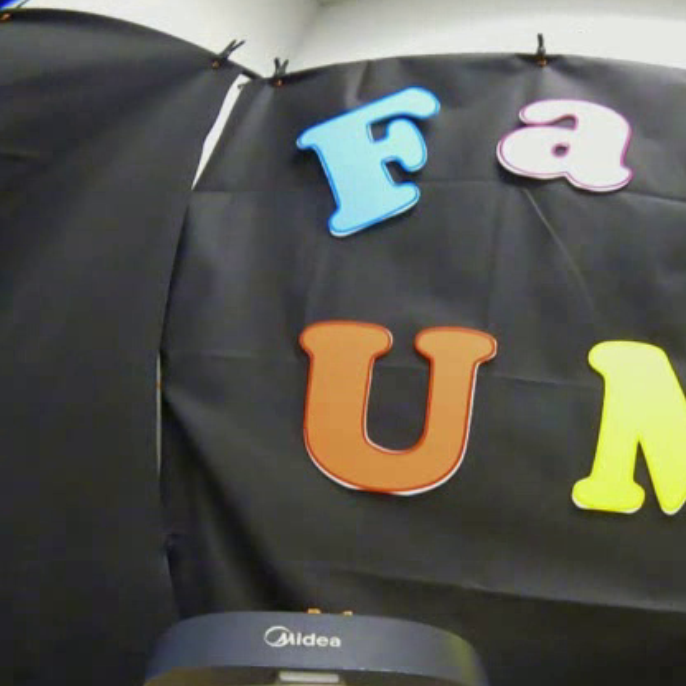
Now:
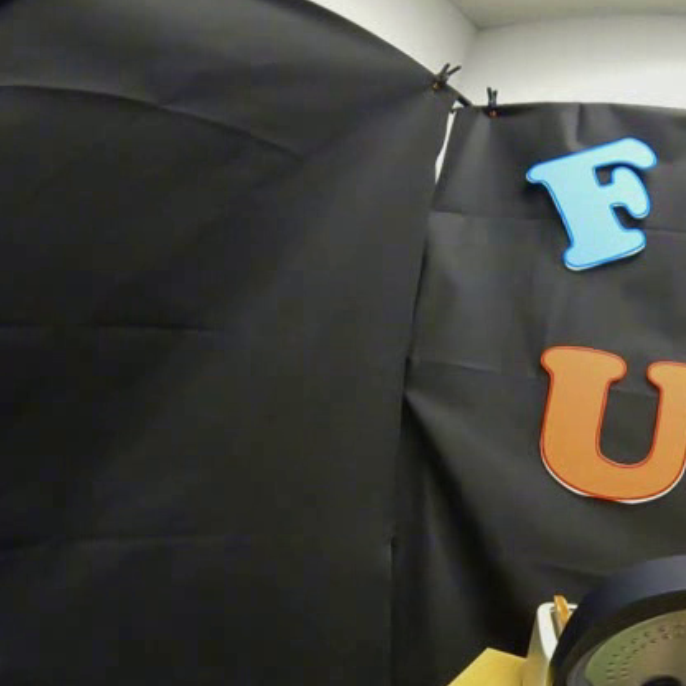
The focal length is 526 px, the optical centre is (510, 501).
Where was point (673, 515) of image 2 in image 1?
[460, 505]
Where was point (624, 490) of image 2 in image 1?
[398, 480]
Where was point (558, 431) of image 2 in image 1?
[321, 418]
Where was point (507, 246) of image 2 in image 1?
[272, 220]
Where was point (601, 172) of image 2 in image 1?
[376, 127]
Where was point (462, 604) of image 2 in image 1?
hidden
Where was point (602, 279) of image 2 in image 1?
[370, 243]
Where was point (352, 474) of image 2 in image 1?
[115, 486]
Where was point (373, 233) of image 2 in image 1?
[125, 225]
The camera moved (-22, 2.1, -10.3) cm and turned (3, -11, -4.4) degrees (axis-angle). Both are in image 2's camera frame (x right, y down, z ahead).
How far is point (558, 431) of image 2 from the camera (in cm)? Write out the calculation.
Match in image 1: (321, 418)
Lens distortion: too large to triangulate
Depth ~ 93.8 cm
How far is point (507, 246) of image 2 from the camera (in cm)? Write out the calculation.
Match in image 1: (272, 220)
Lens distortion: too large to triangulate
Depth ~ 91.7 cm
